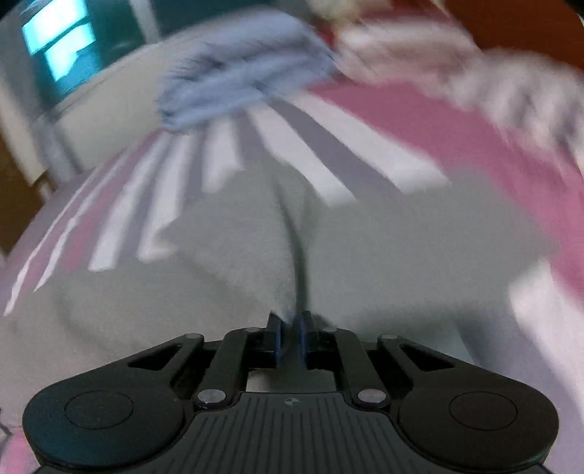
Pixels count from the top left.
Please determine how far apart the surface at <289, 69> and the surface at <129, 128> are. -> 122.5 cm
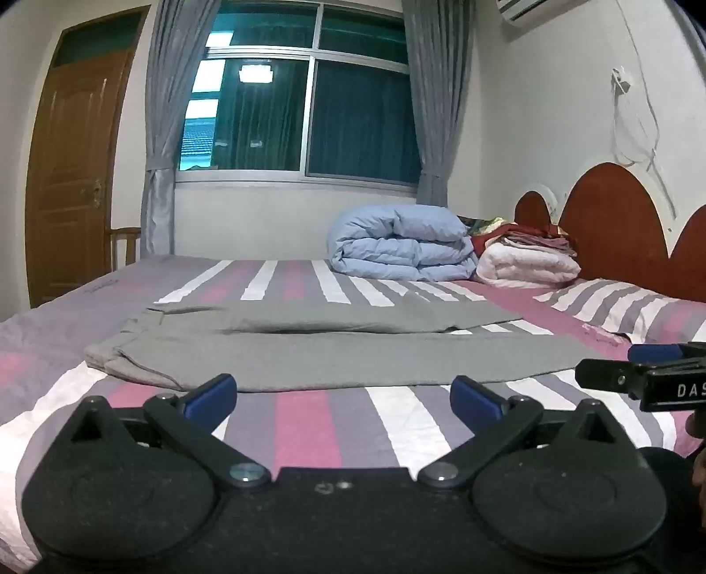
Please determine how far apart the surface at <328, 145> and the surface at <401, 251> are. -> 114.9 cm
